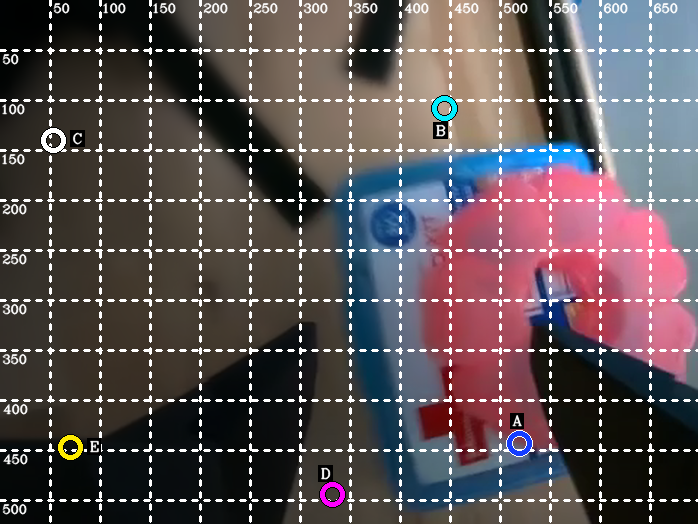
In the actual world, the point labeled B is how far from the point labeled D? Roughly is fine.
213 mm.
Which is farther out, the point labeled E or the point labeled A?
The point labeled A.
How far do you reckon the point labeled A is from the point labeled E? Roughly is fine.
184 mm.
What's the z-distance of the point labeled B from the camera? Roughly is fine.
262 mm.
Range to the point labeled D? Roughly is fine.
233 mm.
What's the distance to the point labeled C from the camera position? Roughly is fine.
239 mm.
